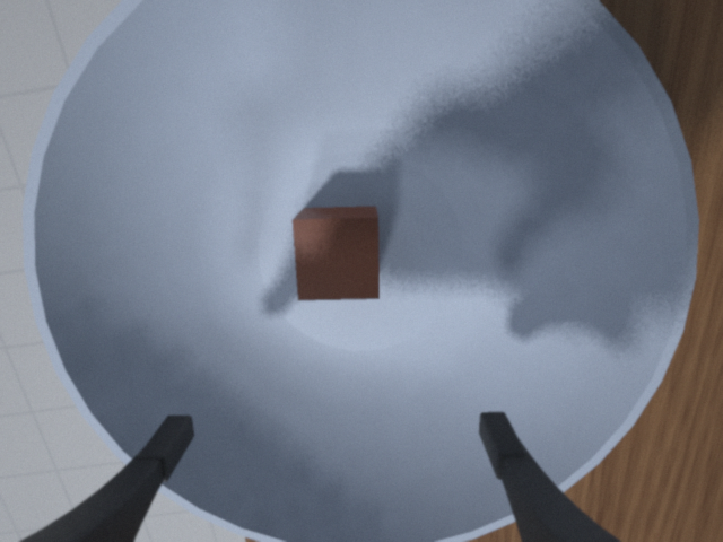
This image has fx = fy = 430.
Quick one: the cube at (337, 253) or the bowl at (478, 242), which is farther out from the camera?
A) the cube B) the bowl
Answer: B) the bowl
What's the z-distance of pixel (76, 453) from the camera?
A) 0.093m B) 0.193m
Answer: B) 0.193m
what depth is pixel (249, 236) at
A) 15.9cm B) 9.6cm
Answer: A) 15.9cm
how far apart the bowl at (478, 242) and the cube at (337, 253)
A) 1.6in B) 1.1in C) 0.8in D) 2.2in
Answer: D) 2.2in
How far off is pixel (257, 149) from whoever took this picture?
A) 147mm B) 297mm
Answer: A) 147mm
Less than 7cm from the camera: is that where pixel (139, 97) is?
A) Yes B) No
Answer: B) No
